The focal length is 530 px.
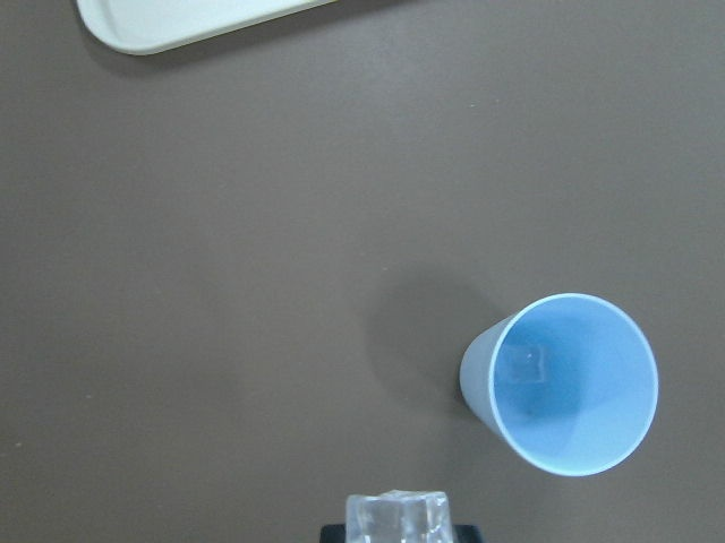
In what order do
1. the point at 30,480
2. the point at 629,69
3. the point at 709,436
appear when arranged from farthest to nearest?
the point at 629,69 > the point at 709,436 > the point at 30,480

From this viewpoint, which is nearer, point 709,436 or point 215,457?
point 215,457

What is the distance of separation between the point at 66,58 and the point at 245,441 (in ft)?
0.817

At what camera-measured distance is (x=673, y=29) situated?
0.355 m

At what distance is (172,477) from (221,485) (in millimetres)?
26

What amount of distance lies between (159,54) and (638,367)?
314 mm

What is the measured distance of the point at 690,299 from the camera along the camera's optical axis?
1.071 feet

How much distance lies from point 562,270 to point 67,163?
299mm

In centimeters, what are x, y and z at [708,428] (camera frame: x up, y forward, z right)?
(-9.2, 31.5, 20.7)

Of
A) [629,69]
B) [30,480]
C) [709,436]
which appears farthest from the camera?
[629,69]

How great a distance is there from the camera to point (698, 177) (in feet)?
1.115

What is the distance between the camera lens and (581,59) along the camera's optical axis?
13.59 inches

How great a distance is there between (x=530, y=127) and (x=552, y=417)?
0.178 m

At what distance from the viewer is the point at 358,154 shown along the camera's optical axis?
32.1 centimetres

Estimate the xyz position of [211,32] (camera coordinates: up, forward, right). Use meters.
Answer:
(0.145, 0.315, -0.091)

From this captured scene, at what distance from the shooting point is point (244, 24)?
0.319m

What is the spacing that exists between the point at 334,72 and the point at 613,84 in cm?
18.2

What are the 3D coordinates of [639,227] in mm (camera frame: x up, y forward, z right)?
(29, 331, 173)

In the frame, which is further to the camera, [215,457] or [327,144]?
[327,144]

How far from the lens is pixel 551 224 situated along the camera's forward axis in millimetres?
325

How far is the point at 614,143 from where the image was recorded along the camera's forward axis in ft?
1.109

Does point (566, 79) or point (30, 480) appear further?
point (566, 79)

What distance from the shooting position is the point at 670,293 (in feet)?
1.069
